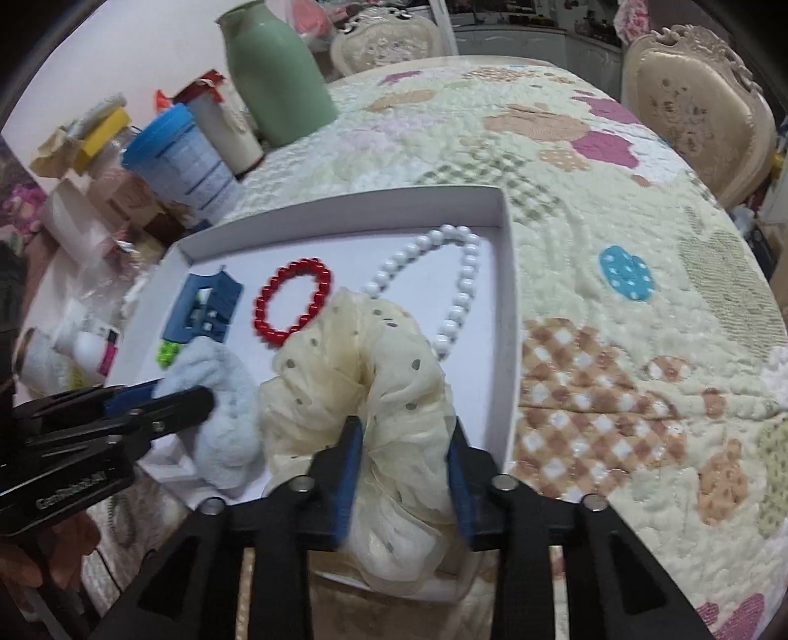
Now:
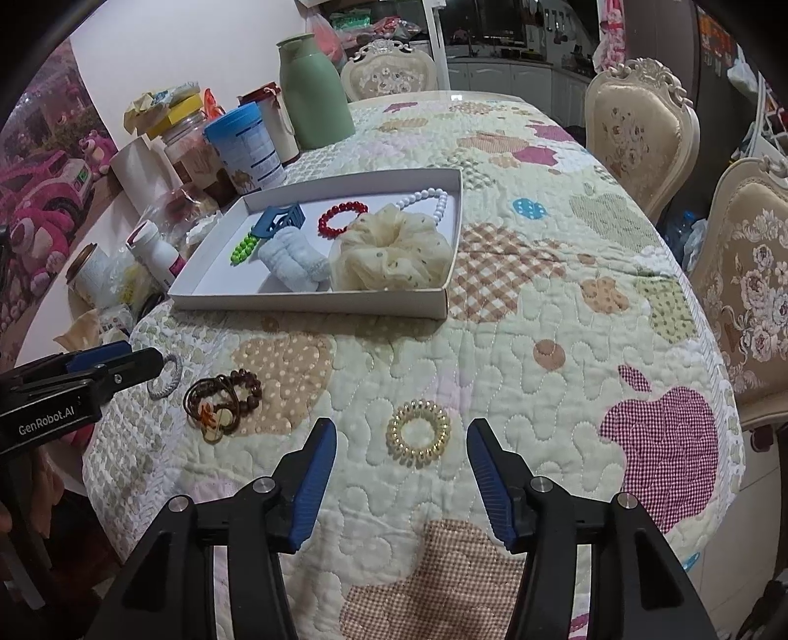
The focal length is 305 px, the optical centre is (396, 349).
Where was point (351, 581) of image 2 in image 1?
out of view
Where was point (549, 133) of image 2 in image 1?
[607, 111]
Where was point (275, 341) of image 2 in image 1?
hidden
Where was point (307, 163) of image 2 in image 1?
[270, 170]
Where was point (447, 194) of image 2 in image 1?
[478, 238]
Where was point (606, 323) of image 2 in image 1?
[711, 541]
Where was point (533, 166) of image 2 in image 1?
[607, 168]
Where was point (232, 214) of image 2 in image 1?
[163, 274]
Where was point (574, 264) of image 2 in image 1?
[698, 422]
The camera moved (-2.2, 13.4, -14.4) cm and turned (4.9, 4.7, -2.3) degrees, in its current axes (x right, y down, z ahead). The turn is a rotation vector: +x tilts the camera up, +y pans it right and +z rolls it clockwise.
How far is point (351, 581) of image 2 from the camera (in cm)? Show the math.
Match in image 1: out of view, so can't triangulate
Depth by eye ≈ 14.9 cm
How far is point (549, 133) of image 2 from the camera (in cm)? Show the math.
Match in image 1: (607, 111)
Lens distortion: too large to triangulate
Depth by eye ≈ 43.2 cm
